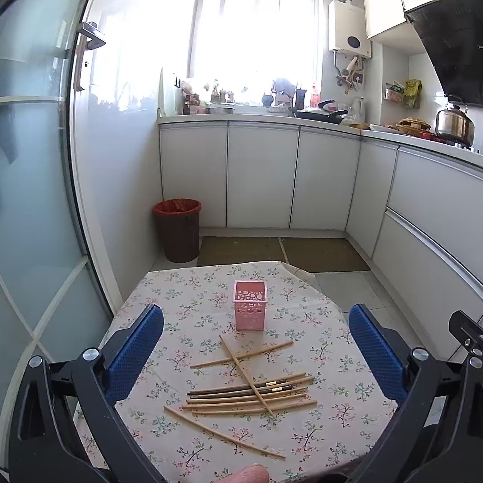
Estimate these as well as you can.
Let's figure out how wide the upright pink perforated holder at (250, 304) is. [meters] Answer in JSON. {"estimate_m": 0.069}
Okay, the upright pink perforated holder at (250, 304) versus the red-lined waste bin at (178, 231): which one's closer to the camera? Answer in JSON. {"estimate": "upright pink perforated holder"}
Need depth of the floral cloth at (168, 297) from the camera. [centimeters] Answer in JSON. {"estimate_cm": 61.0}
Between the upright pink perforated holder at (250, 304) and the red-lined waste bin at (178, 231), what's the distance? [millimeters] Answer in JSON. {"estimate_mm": 769}
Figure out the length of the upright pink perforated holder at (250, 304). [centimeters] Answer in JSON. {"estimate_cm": 12.3}
